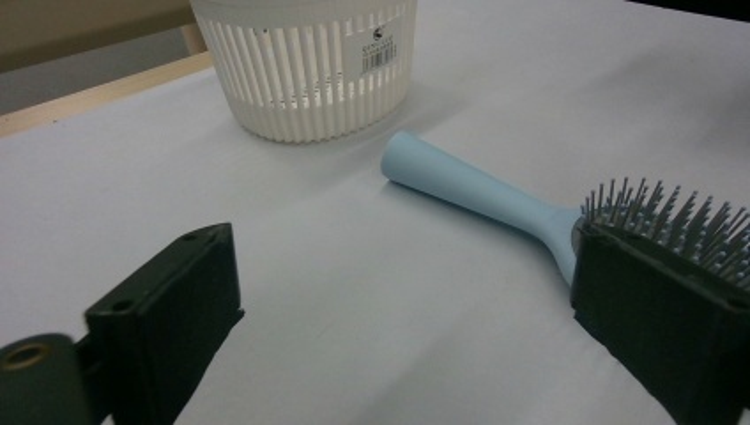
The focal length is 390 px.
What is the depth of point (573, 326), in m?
0.177
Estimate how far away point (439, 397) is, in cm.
15.5
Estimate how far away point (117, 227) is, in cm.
22.5
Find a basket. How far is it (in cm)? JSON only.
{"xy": [306, 69], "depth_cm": 23.1}
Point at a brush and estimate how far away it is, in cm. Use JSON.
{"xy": [496, 190], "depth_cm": 21.2}
